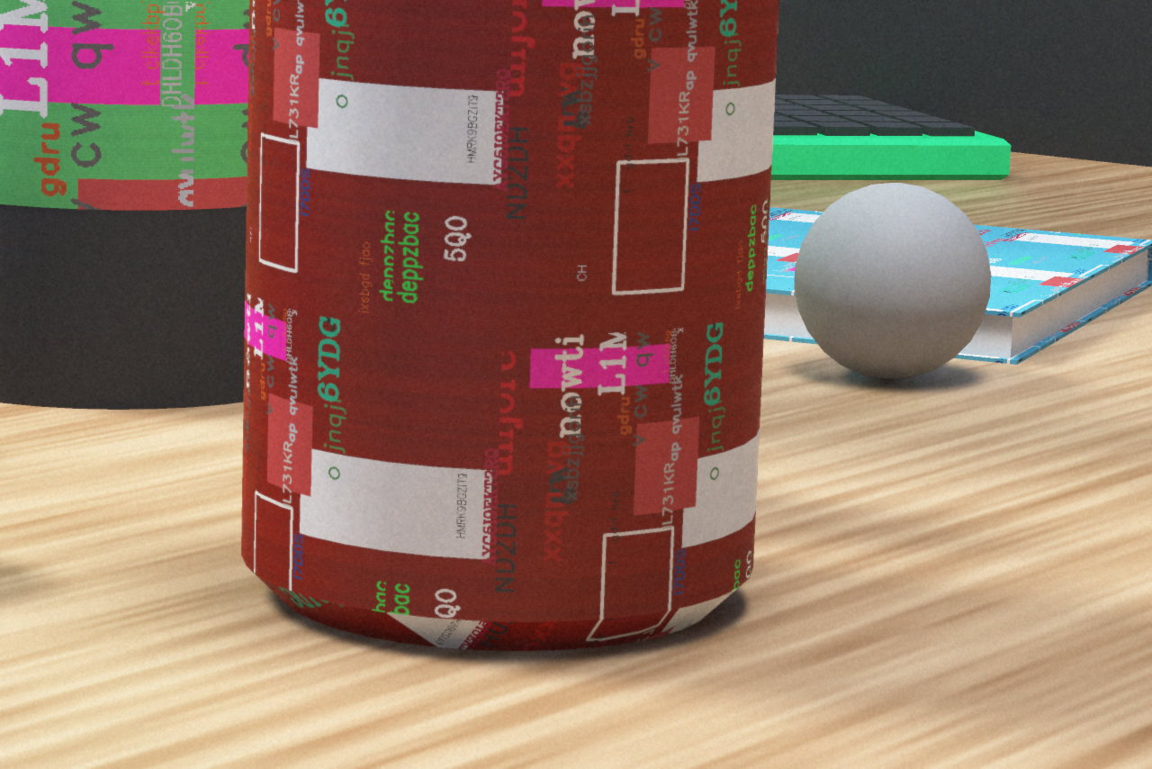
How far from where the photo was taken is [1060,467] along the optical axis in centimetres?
60.3

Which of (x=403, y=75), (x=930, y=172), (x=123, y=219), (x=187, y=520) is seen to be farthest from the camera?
(x=930, y=172)

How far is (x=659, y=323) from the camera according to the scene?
45.2 cm

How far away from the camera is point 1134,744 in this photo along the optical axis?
1.394 ft

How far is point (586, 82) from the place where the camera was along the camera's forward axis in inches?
17.34

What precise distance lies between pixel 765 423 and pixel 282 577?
188 mm

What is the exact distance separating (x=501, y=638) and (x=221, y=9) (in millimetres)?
206

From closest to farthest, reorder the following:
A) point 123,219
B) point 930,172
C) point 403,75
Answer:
point 403,75 < point 123,219 < point 930,172

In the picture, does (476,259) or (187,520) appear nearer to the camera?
(476,259)

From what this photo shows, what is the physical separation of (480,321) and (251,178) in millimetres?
48

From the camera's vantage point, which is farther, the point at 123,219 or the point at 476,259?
the point at 123,219

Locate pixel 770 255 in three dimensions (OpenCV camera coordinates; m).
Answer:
(0.049, -0.032, 0.789)

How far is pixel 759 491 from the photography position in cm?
57.3

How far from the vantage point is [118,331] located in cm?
62.4

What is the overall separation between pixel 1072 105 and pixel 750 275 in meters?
0.698

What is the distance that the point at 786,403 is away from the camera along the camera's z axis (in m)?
0.658

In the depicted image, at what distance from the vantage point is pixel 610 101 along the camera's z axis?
0.442 metres

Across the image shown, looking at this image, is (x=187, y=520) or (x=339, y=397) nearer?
(x=339, y=397)

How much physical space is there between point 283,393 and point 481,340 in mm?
35

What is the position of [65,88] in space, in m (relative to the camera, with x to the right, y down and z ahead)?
(-0.100, -0.058, 0.615)

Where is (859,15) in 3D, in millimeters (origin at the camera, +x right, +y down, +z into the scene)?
(108, -140, 1193)

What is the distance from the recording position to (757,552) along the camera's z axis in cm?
52.6

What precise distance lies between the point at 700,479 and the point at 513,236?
4.9 cm
